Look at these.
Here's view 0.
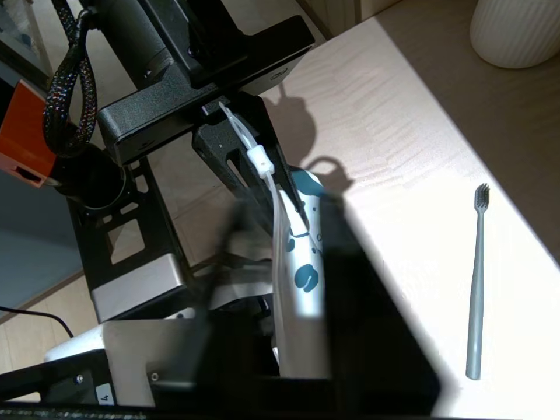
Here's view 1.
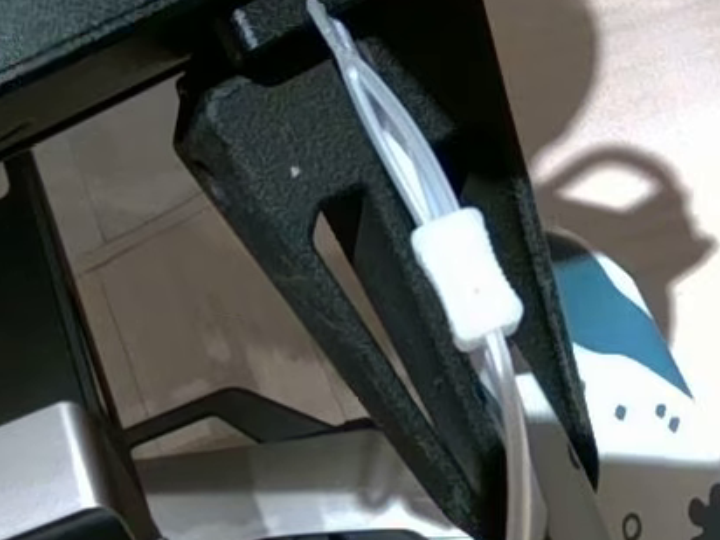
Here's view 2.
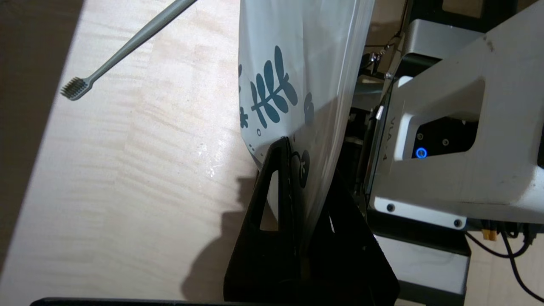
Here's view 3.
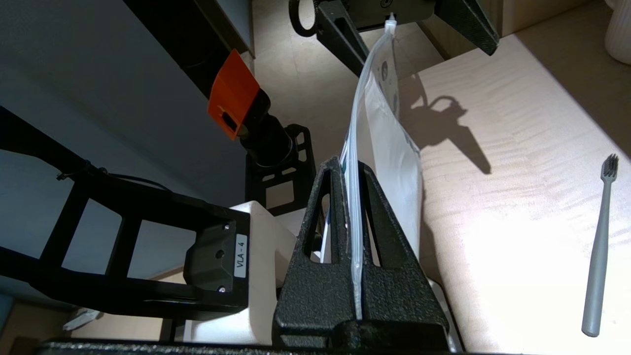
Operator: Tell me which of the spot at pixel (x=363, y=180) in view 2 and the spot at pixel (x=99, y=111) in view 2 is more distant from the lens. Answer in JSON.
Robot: {"answer": "spot at pixel (x=363, y=180) in view 2"}
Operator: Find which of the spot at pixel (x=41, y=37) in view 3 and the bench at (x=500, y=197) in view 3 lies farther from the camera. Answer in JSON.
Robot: {"answer": "spot at pixel (x=41, y=37) in view 3"}
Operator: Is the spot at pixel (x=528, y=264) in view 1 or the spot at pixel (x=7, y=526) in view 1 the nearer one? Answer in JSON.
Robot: {"answer": "spot at pixel (x=528, y=264) in view 1"}
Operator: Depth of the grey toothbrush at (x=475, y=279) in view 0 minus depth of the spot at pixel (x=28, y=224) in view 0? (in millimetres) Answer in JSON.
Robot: {"answer_mm": -644}
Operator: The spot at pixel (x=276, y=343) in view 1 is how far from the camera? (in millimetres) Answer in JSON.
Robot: {"answer_mm": 1190}
